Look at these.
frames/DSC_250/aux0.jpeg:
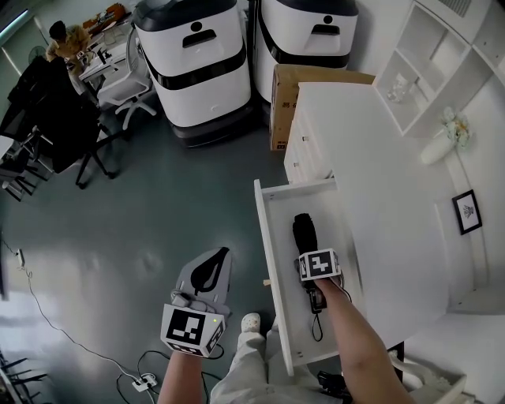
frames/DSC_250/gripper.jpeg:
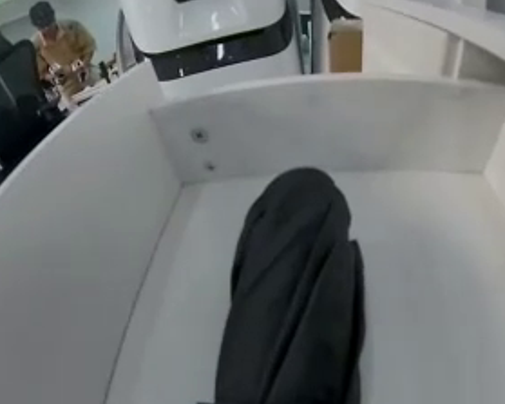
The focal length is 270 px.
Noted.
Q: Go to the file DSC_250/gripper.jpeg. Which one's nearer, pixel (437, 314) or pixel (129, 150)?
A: pixel (437, 314)
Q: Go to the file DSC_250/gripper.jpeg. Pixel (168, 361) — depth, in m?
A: 0.138 meters
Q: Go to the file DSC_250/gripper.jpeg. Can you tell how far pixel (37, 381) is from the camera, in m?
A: 0.092 meters
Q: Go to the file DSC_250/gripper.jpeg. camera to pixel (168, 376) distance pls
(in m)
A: 0.131 meters
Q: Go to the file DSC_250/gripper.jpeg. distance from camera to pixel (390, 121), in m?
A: 0.205 meters
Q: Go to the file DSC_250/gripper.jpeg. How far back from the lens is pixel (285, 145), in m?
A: 0.233 meters
